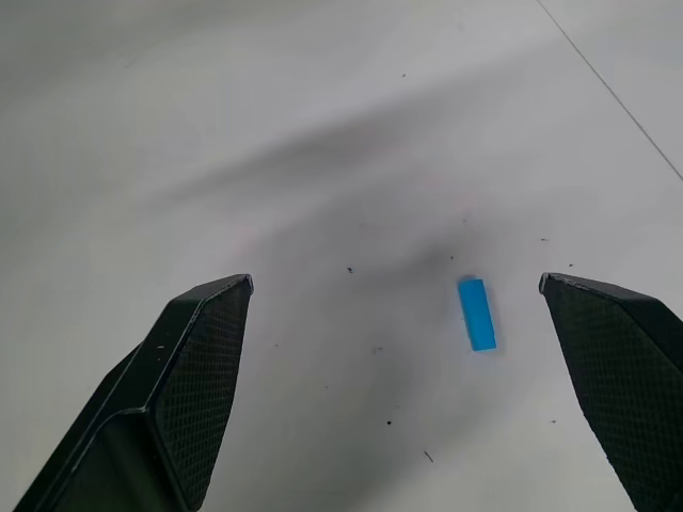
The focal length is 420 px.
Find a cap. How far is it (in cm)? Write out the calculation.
Pixel: (477, 313)
Edges: (469, 279), (484, 349)
Size in the image = √((484 - 469)² + (349 - 279)²) = 72 px
Actual size ≈ 3.4 cm
Distance = focal length · actual size / size in the image = 420 · 3.4 / 72 = 19.8 cm
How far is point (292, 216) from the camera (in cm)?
20.2
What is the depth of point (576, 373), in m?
0.088
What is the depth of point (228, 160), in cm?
20.8
